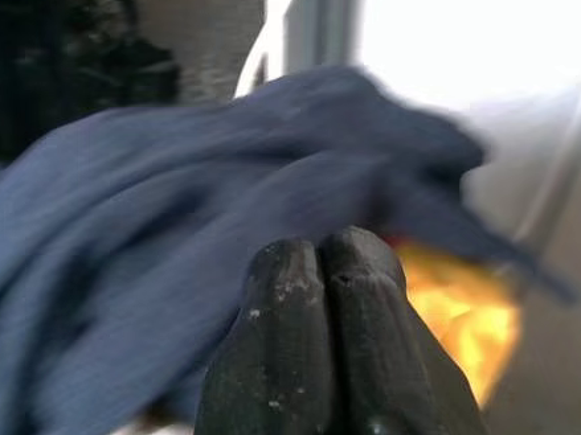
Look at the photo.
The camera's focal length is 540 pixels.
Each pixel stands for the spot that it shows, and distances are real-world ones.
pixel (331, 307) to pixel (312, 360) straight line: 13 mm
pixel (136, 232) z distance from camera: 144 mm
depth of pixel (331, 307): 74 mm
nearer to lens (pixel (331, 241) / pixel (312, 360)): Pixel (312, 360)
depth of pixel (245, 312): 73 mm
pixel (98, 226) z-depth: 145 mm
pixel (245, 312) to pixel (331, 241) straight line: 27 mm
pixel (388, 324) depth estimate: 67 mm
